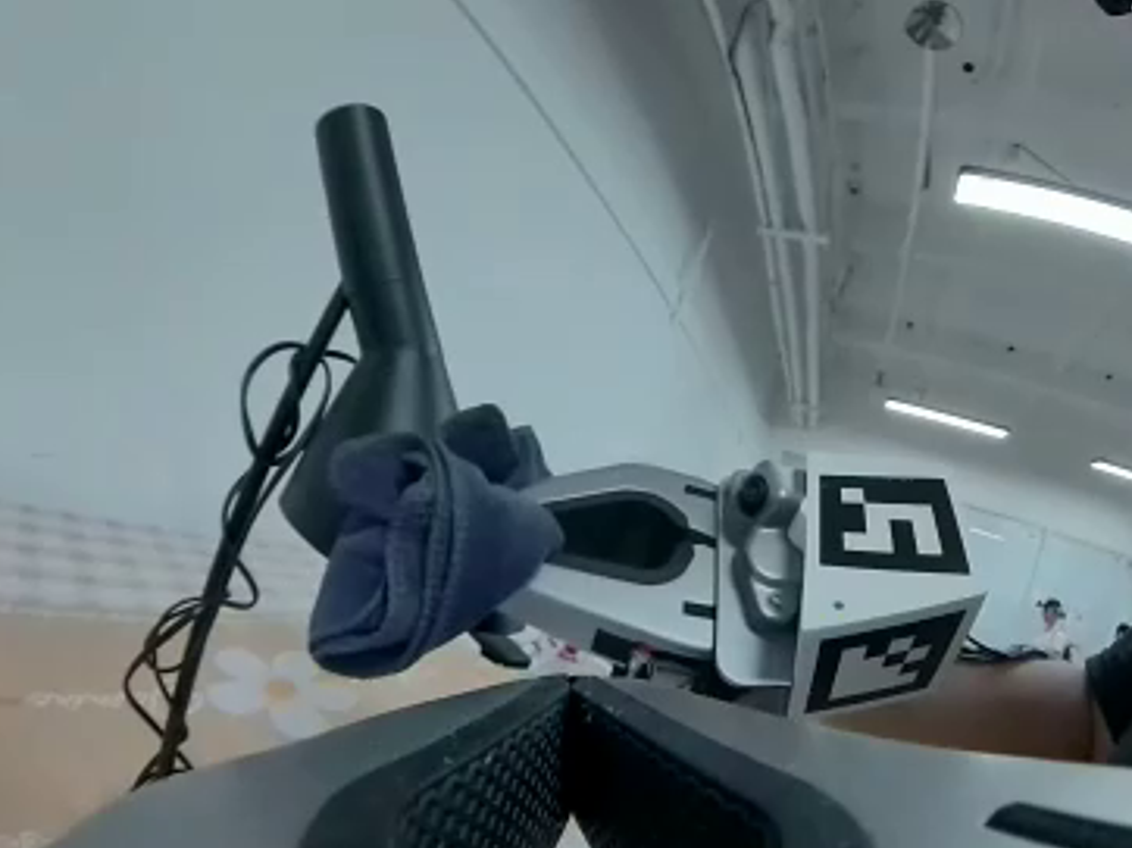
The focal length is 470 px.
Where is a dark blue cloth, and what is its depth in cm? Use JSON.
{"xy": [439, 539], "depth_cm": 15.2}
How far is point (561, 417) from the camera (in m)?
1.858
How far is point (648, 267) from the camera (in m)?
2.129
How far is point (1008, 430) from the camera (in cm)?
363.8
